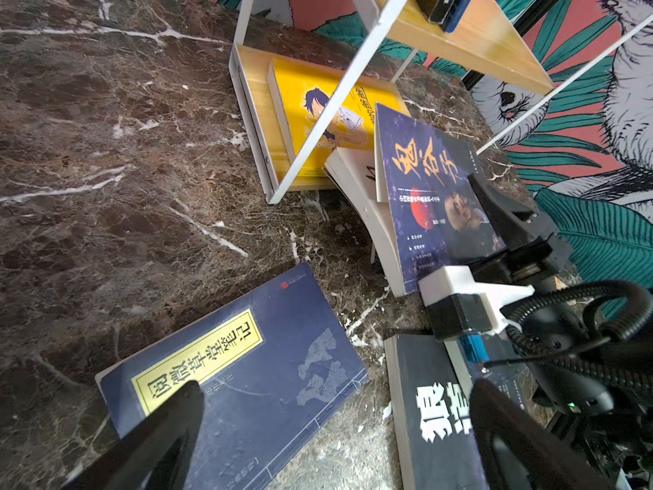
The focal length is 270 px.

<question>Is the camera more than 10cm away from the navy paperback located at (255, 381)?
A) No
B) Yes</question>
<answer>B</answer>
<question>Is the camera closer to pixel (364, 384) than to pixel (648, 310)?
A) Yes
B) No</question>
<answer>B</answer>
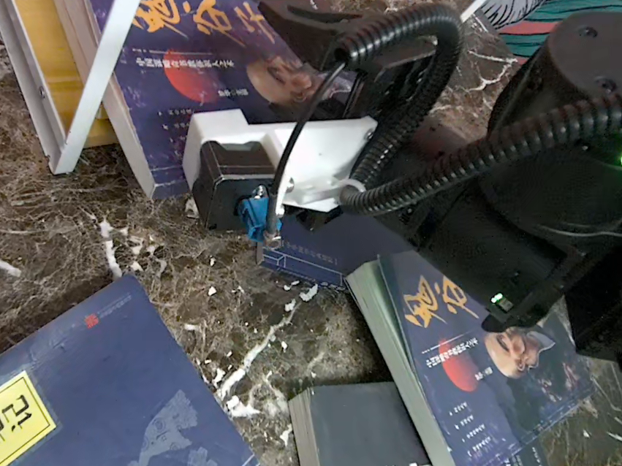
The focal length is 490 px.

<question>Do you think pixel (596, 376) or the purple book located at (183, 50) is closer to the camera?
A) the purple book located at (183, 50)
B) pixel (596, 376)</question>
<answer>A</answer>
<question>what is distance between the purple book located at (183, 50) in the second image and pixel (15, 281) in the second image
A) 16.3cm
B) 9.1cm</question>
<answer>A</answer>
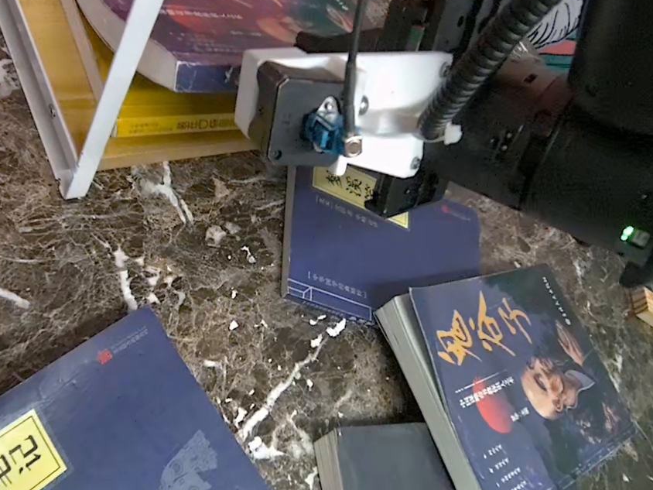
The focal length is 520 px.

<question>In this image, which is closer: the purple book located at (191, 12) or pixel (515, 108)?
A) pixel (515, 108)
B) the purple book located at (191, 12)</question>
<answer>A</answer>
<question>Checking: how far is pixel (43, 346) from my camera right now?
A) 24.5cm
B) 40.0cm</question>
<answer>A</answer>
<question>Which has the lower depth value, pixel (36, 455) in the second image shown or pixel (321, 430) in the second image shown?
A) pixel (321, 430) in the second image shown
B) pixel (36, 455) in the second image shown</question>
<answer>B</answer>
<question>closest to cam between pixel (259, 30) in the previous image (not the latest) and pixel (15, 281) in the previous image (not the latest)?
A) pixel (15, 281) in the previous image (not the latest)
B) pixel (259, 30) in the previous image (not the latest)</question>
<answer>A</answer>
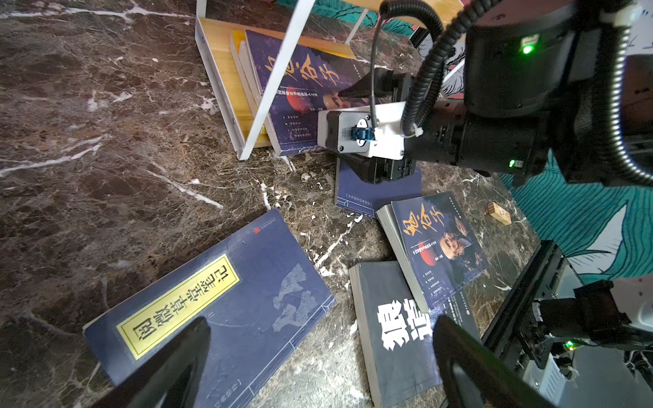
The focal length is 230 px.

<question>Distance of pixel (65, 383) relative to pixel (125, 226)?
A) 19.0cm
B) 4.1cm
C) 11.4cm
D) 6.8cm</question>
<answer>C</answer>
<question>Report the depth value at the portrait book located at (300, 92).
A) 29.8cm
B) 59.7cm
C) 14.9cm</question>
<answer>A</answer>
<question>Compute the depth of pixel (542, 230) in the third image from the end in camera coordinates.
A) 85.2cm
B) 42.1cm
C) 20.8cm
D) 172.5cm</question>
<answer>C</answer>
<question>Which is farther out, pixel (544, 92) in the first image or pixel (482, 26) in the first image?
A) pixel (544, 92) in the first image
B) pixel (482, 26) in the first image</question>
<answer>A</answer>
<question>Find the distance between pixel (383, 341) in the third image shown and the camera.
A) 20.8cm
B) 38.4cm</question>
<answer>B</answer>
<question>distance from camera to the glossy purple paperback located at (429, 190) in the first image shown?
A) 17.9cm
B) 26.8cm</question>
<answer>B</answer>
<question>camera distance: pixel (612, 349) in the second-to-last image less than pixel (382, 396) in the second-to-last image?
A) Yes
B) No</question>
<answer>B</answer>
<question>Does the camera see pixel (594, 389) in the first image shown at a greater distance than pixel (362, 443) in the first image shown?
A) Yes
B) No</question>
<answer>B</answer>
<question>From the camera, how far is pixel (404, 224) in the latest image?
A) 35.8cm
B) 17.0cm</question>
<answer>A</answer>
